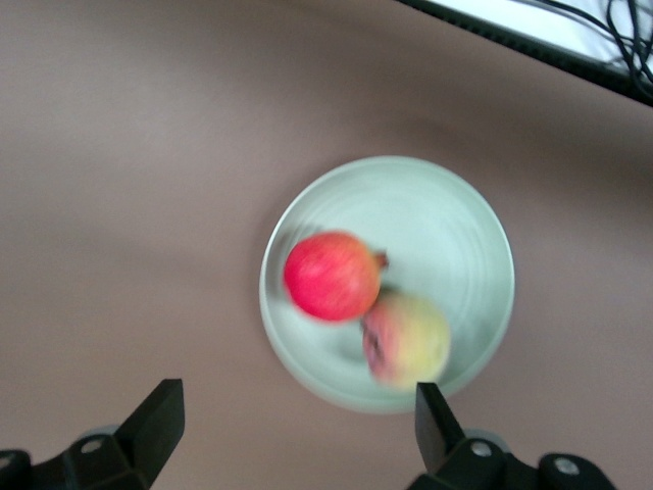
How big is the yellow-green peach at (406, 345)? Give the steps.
True size: about 8.0 cm
Edges: (406, 293), (406, 391)
Size in pixels = 391 - 293 = 98 px
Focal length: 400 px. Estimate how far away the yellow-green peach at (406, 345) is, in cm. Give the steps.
Distance from the camera = focal length * true size / size in pixels = 400 * 8.0 / 98 = 32.7 cm
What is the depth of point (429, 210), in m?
0.364
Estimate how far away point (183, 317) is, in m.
0.375
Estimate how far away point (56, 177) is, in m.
0.357
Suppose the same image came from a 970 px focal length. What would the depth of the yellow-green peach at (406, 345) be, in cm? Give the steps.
Distance from the camera = focal length * true size / size in pixels = 970 * 8.0 / 98 = 79.2 cm
